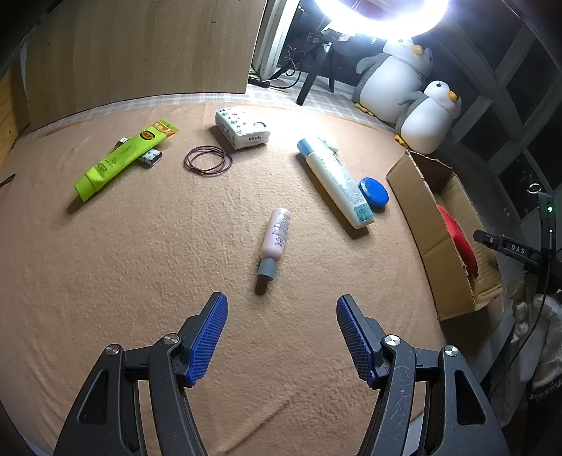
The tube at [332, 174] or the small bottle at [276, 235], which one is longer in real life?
The tube.
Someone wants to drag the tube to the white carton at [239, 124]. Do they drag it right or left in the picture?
Left.
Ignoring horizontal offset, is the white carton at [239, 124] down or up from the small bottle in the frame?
Up.
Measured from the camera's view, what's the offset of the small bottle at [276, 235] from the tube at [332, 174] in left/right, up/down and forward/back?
Left 6.8 cm / down 7.6 cm / back 5.5 cm.
